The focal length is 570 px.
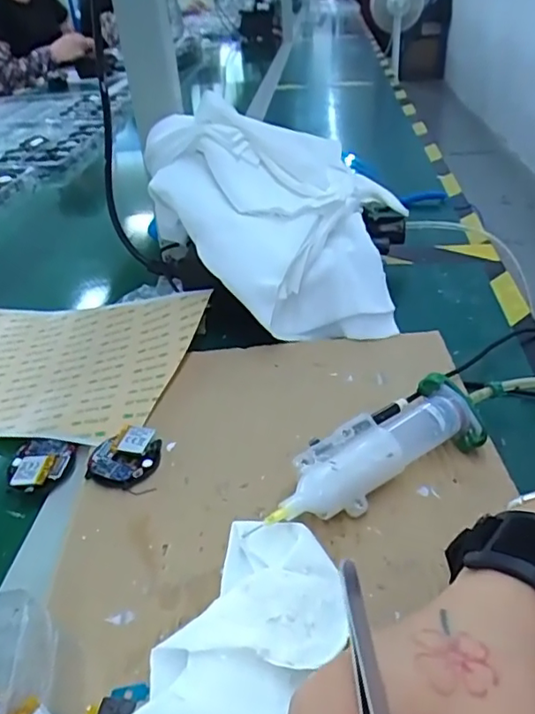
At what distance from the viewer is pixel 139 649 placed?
256 millimetres

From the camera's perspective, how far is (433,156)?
0.89 m

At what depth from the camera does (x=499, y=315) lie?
19.29 inches

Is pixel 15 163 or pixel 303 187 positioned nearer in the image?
pixel 303 187

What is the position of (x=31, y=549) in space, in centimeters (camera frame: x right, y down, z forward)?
(-13.3, 10.8, 32.2)

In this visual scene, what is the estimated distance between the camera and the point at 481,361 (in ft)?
1.37

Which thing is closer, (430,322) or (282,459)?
(282,459)

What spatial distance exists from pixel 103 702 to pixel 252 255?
296 mm

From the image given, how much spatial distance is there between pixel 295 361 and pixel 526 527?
0.741 ft

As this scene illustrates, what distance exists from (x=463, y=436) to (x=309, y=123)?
5.167 ft

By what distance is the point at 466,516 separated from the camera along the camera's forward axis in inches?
12.13

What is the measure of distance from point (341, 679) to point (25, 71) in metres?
2.35

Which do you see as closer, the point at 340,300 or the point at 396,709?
the point at 396,709

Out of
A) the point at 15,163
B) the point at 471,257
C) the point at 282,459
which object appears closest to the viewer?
the point at 282,459

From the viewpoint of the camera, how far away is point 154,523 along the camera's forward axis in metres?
0.32

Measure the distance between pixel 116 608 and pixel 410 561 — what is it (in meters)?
0.14

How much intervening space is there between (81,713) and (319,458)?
157 millimetres

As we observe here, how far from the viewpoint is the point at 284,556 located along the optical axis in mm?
280

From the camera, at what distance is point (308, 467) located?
0.30 metres

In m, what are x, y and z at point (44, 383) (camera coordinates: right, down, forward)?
(-0.175, 0.020, 0.448)

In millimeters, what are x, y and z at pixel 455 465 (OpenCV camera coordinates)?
(110, 63, 335)

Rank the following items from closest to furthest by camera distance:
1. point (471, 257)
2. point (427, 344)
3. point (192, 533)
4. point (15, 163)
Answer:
point (192, 533) → point (427, 344) → point (471, 257) → point (15, 163)

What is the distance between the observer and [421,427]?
328 millimetres
